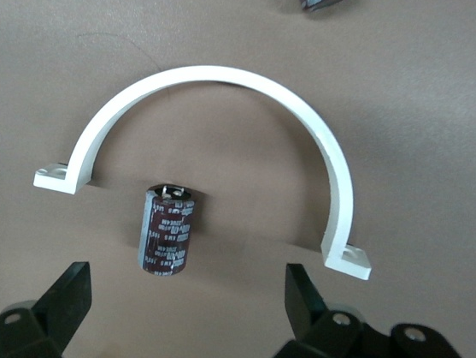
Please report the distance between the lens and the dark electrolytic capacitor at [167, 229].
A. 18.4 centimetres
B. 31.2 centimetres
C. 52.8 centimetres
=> A.
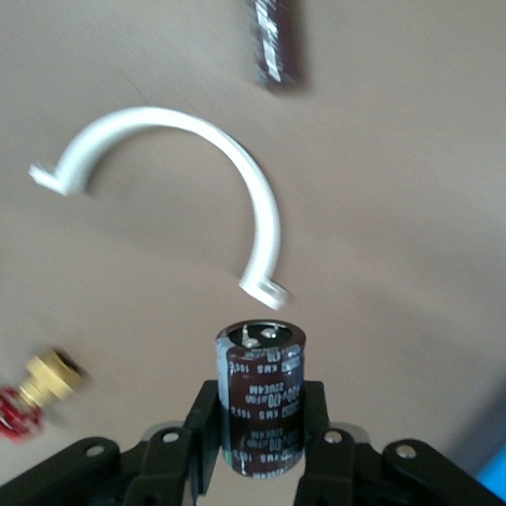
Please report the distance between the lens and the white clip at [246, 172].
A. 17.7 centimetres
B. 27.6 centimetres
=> B.
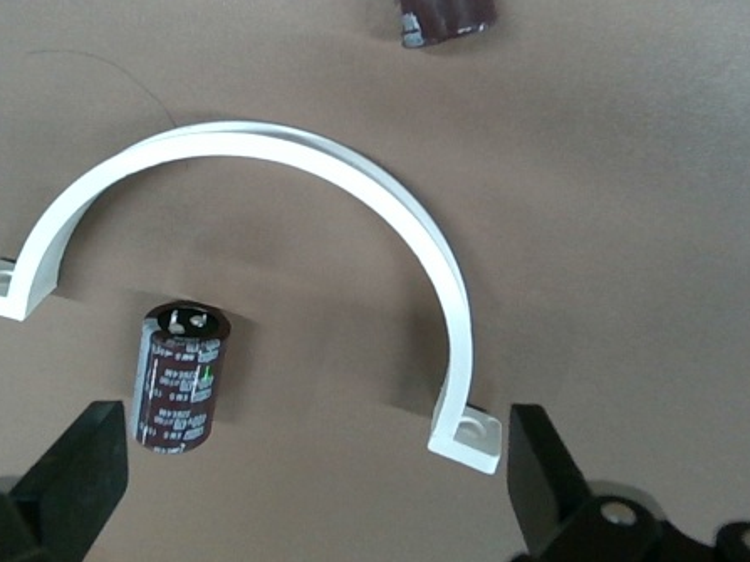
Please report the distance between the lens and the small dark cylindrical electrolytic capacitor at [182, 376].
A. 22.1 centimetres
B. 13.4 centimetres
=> A.
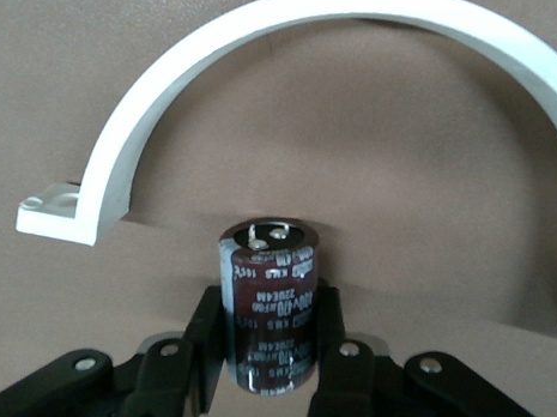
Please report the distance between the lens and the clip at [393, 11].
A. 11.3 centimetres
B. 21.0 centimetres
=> A.
